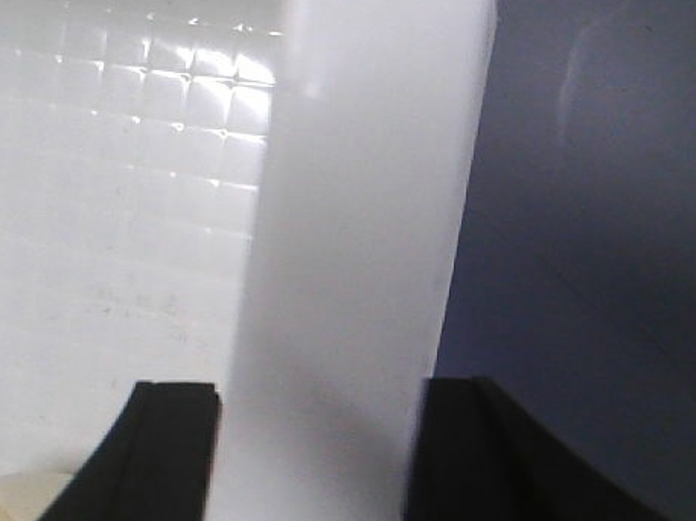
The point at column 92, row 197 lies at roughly 29.9 cm from the camera.
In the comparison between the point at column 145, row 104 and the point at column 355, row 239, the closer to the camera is the point at column 355, row 239.
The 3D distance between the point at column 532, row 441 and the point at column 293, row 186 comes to 4.4 cm.
